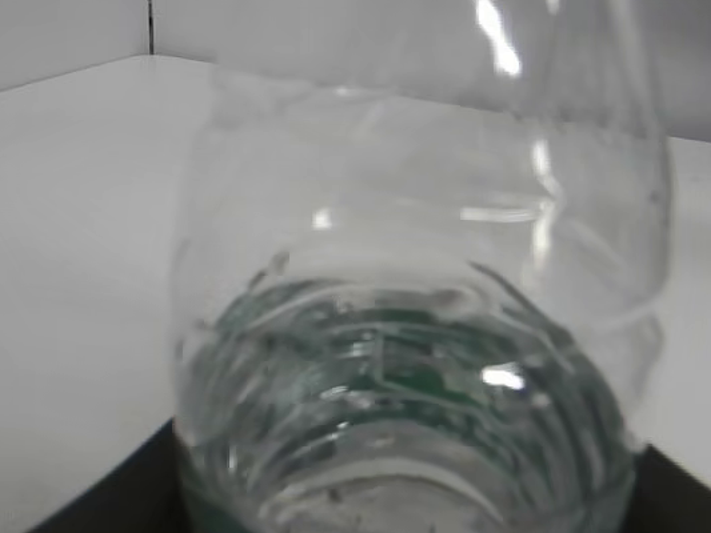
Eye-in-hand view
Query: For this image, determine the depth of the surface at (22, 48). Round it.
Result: 49 centimeters.
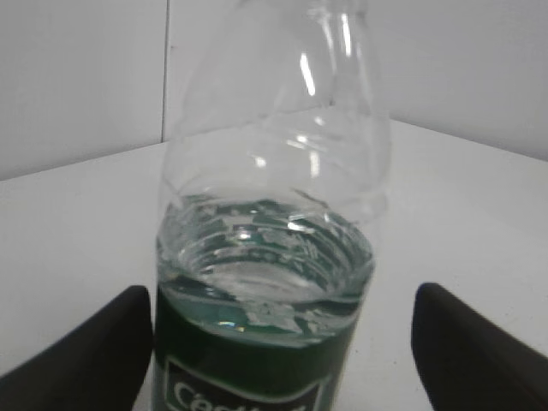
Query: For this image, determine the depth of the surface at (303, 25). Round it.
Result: 57 centimeters.
